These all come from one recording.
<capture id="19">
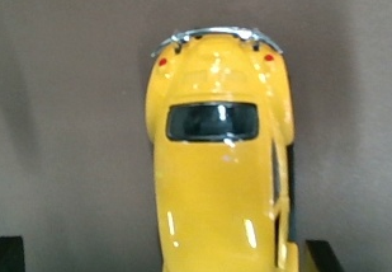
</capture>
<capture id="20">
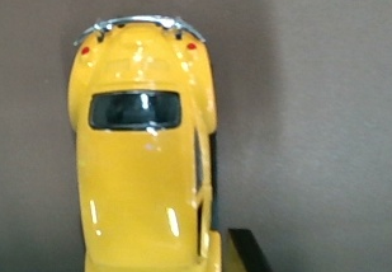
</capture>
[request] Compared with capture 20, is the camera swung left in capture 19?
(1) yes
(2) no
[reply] (1)
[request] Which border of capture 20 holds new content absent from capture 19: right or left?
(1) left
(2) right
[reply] (2)
